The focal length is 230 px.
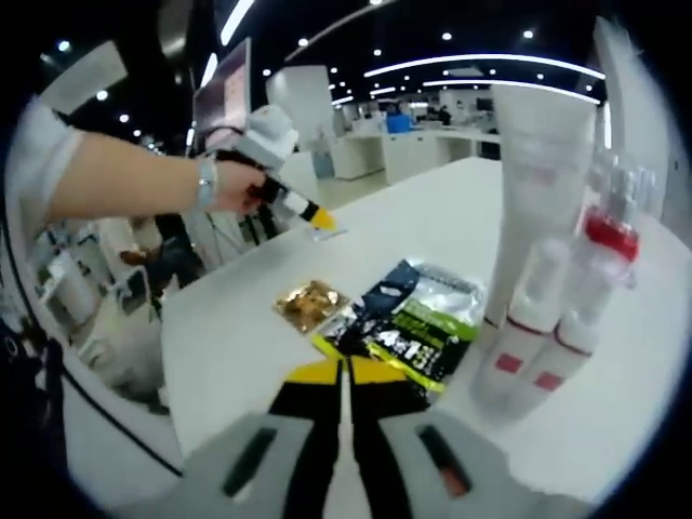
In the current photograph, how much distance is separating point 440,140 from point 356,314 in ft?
8.664

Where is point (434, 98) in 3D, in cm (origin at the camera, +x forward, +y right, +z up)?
(375.7, 189.9, 347.3)

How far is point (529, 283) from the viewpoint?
75 mm

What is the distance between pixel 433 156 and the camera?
2235 millimetres

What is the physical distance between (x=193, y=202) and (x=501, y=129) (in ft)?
1.013

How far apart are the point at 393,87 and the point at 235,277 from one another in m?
5.658

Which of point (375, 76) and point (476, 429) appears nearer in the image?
point (476, 429)

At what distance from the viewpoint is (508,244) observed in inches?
4.20

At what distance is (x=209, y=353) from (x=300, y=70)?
478.8cm

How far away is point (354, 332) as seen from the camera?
19.6cm

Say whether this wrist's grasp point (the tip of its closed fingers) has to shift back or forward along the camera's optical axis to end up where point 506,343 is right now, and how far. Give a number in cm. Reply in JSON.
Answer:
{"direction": "back", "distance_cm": 3.9}

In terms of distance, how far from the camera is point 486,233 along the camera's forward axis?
29.9 cm

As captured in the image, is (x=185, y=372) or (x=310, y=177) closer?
(x=185, y=372)

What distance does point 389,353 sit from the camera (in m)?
0.171

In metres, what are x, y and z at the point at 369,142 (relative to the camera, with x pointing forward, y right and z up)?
(3.329, 0.366, 1.893)

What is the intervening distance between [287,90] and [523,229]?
14.981 ft

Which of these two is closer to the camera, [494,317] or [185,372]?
[494,317]

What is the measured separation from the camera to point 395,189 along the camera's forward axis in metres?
0.523

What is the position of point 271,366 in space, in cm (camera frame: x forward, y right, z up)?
(17.8, -6.6, -9.5)

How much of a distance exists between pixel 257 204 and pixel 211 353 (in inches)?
8.15

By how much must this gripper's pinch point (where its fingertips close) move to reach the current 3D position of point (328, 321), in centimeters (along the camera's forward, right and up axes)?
(8.7, -2.9, -0.6)

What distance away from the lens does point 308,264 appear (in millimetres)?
308

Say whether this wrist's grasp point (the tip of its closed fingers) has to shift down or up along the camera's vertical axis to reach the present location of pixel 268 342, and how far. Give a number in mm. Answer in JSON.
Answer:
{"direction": "down", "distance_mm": 26}

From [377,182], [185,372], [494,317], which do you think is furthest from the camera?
[377,182]

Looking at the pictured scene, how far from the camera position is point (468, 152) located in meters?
2.568

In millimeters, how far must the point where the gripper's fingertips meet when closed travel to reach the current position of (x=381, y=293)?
109

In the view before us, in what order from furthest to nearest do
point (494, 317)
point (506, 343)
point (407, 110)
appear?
point (407, 110) → point (494, 317) → point (506, 343)
